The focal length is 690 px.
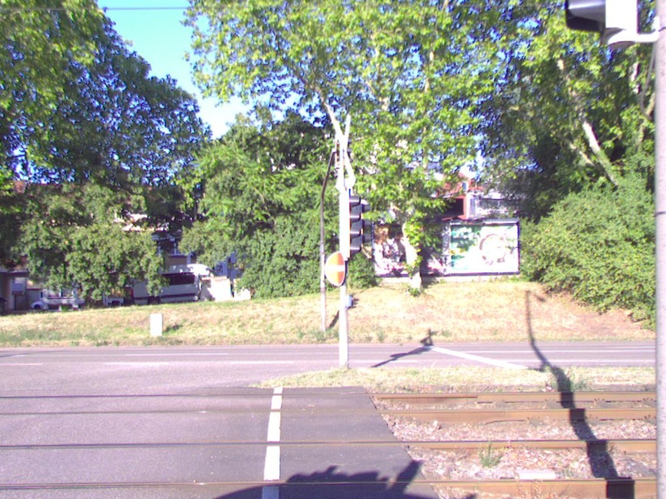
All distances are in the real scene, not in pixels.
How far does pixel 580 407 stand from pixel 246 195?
2558 centimetres

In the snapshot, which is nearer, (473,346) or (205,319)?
(473,346)

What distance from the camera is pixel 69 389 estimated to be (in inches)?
427

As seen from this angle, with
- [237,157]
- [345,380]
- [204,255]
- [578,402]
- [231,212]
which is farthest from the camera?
[204,255]

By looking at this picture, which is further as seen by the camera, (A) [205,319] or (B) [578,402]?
(A) [205,319]

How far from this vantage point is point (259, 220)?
33834 millimetres

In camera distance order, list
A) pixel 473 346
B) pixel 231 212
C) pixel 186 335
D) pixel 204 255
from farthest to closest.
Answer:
pixel 204 255 → pixel 231 212 → pixel 186 335 → pixel 473 346

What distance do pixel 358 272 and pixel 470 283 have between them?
6163 mm

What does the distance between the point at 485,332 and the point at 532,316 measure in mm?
3025

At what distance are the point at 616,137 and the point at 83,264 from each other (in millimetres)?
27155

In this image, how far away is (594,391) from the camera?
11048 mm

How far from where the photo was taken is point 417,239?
96.7 feet

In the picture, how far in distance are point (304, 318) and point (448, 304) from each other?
21.2ft

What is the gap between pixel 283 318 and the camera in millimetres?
28073

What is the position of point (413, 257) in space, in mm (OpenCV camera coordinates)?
(3448, 327, 29819)

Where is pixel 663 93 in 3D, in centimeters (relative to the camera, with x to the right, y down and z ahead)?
(170, -77, 365)

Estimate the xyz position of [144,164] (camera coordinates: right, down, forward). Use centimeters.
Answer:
(-1121, -491, 4062)

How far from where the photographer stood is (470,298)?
30.8 metres

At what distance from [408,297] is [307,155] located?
30.8 feet

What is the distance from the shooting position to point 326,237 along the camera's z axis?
3105 centimetres

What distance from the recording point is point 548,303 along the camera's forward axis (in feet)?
99.2

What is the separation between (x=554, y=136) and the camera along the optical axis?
4065 cm
